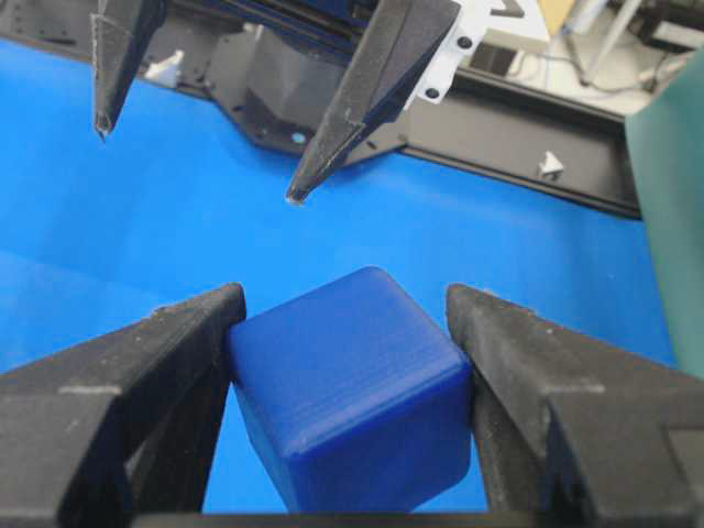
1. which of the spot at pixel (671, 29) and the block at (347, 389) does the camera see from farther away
The spot at pixel (671, 29)
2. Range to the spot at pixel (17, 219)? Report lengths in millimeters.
523 mm
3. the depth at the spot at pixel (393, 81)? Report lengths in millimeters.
221 mm
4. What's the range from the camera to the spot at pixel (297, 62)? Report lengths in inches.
24.6 in
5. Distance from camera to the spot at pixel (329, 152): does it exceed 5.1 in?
Yes
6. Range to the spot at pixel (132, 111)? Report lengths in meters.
0.632 m
